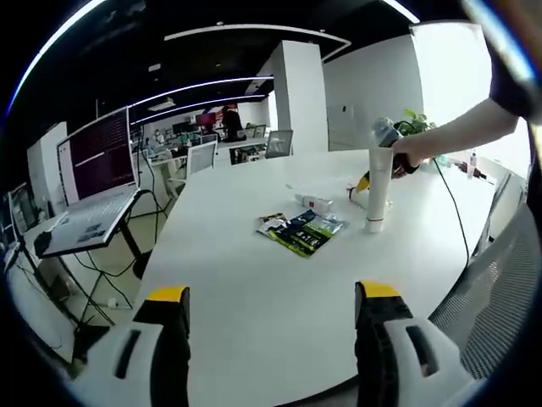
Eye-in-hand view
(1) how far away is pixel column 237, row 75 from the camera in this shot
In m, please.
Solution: Around 4.176 metres
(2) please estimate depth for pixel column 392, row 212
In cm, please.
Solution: Around 42.0 centimetres
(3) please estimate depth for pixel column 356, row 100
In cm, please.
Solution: Around 278.1 centimetres
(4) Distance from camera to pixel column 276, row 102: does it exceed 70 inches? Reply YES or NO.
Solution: YES
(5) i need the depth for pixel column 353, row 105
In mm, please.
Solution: Around 2912 millimetres
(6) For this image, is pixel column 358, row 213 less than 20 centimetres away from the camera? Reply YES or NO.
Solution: NO
